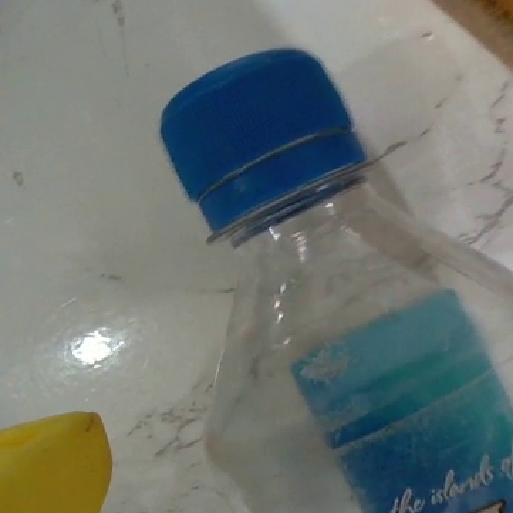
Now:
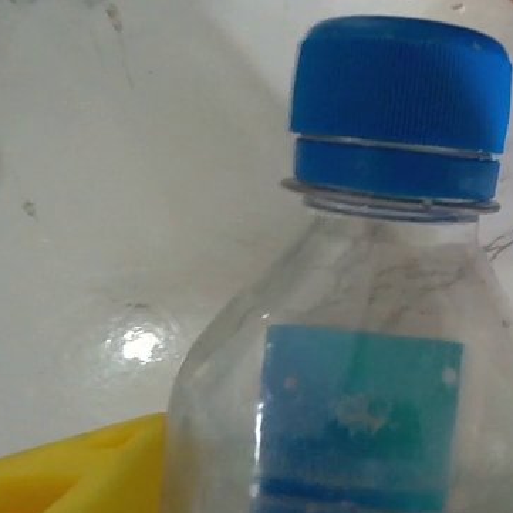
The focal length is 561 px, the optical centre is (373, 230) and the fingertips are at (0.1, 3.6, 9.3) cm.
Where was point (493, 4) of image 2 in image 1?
[455, 36]
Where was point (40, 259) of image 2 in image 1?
[22, 226]
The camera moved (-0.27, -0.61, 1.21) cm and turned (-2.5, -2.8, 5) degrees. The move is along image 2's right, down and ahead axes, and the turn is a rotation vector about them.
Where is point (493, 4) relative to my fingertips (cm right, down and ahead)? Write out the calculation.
Same point in image 1: (455, 36)
Lens distortion: small
Without the rotation = (455, 36) rotated by (2.5, 2.8, -5) degrees = (466, -1)
Shift in x = 466 - 493 = -27 px
Pixels from centre = 466 - 373 = 93 px
Depth = (focal length * move right - pixels from centre * move ahead) / shift = (561 * (-0.27) - 93 * 1.21) / (-27) = (-151.47 - 112.53) / (-27) = -264 / (-27) = 9.8 cm
Right of the camera = (x - centre x) * depth / focal length = (493 - 373) * 9.8 / 561 = 2.1 cm
Down from the camera = (y - centre y) * depth / focal length = (4 - 230) * 9.8 / 561 = -3.9 cm
From the fingertips = (right, down, depth) - fingertips = (2.1, -3.9, 9.8) - (0.1, 3.6, 9.3) = (2.0, -7.5, 0.5) cm
Is that point where the fingertips would close? no
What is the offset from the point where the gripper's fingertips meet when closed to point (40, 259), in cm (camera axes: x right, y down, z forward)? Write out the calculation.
Same point in image 1: (22, 226)
Lens distortion: small
Without the rotation = (22, 226) rotated by (2.5, 2.8, -5) degrees = (59, 231)
Shift in y = 231 - 259 = -28 px
Pixels from centre = 231 - 230 = 1 px
Depth = (focal length * move down - pixels from centre * move ahead) / shift = (561 * (-0.61) - 1 * 1.21) / (-28) = (-342.21 - 1.21) / (-28) = -343.42 / (-28) = 12.3 cm
Right of the camera = (x - centre x) * depth / focal length = (40 - 373) * 12.3 / 561 = -7.3 cm
Down from the camera = (y - centre y) * depth / focal length = (259 - 230) * 12.3 / 561 = 0.6 cm
From the fingertips = (right, down, depth) - fingertips = (-7.3, 0.6, 12.3) - (0.1, 3.6, 9.3) = (-7.4, -3.0, 3.0) cm
Is that point where the fingertips would close? no
